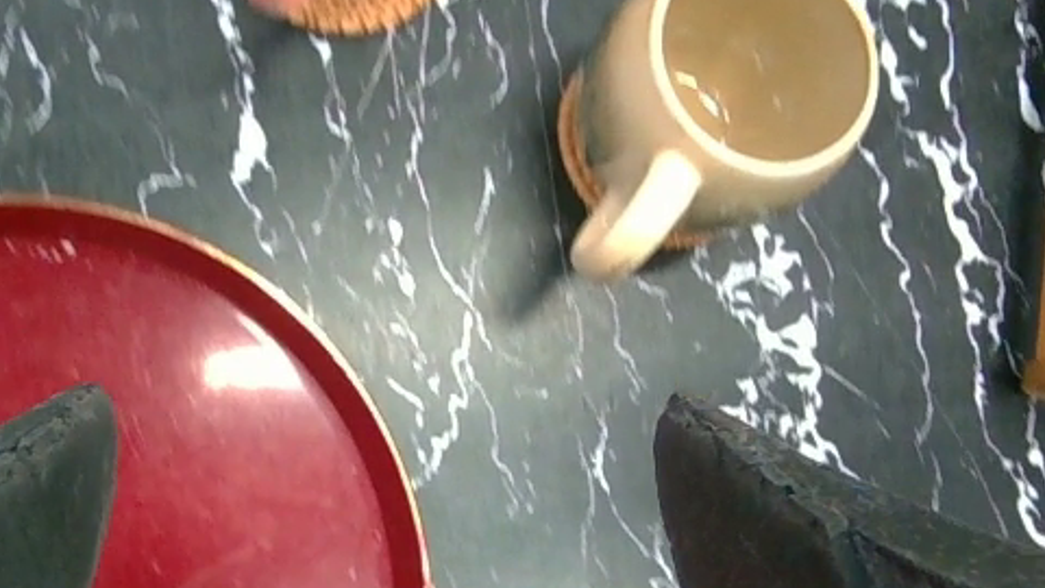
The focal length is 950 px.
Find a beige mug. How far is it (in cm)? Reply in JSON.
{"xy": [730, 77], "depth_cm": 38.2}
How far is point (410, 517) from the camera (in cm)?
34.5
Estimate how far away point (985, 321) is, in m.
0.424
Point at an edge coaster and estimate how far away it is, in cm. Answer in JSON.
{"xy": [358, 7], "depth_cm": 39.5}
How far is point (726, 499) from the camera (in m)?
0.116
